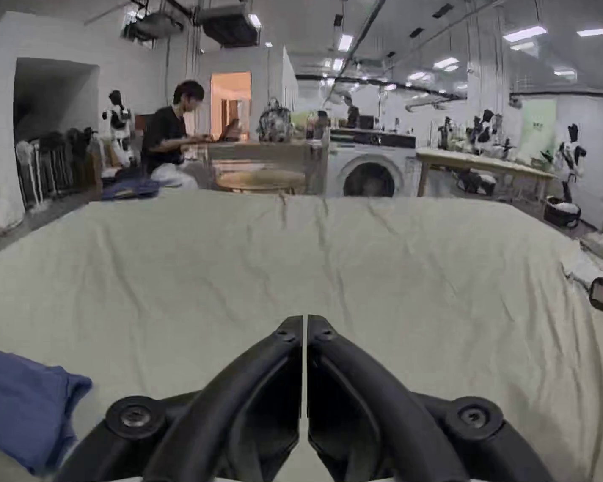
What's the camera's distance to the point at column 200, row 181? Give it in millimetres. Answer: Looks like 1780mm.
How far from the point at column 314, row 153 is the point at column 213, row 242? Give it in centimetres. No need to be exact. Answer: Best guess: 121cm.
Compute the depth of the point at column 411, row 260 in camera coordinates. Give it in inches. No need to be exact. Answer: Its depth is about 20in.
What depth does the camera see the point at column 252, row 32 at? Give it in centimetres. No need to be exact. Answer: I'd estimate 422cm.
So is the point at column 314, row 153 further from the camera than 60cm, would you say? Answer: Yes.
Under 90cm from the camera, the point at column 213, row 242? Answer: Yes.
